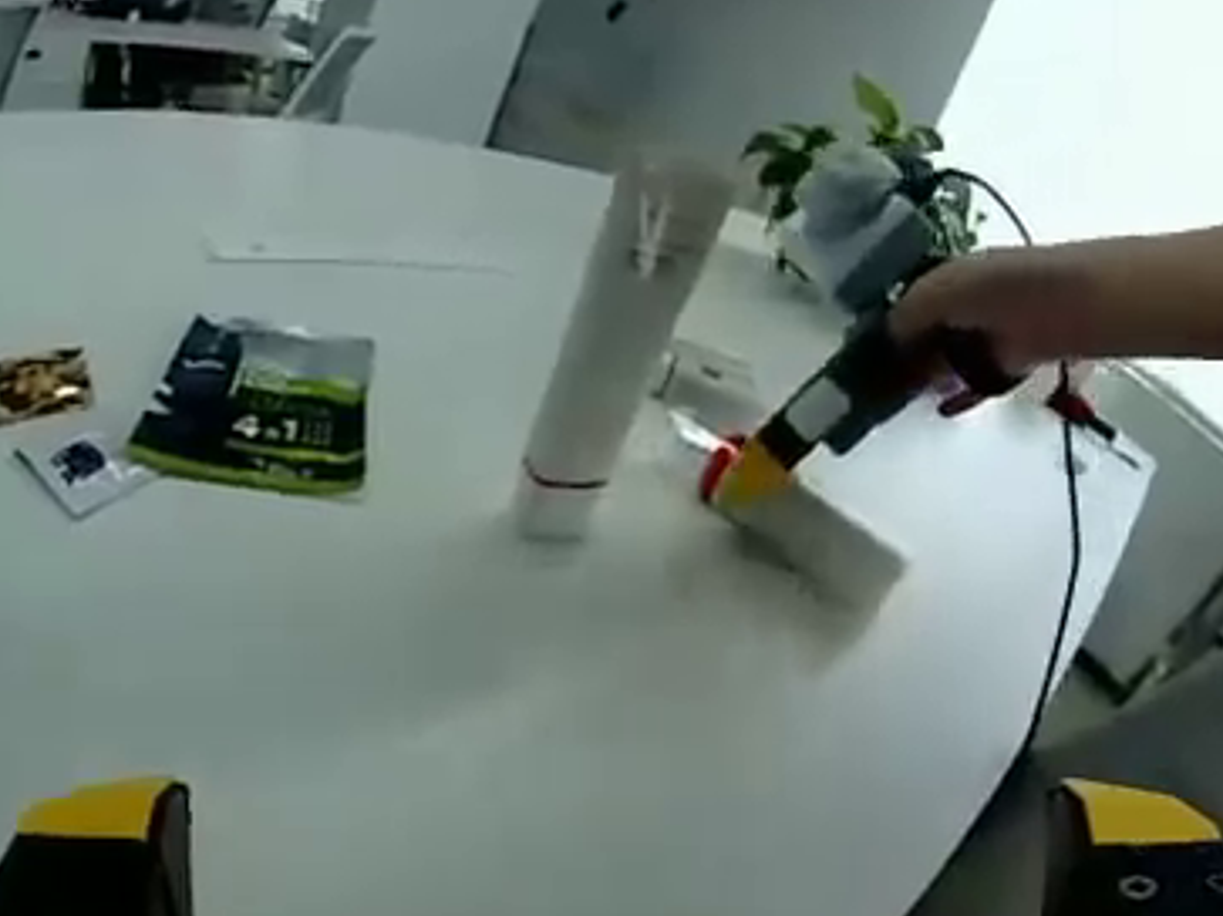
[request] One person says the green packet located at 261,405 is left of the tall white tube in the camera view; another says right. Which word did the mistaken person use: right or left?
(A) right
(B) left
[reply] A
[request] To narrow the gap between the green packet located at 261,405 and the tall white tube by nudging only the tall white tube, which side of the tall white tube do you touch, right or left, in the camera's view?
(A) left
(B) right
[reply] B
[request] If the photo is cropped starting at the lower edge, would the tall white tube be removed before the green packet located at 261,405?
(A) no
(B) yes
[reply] A
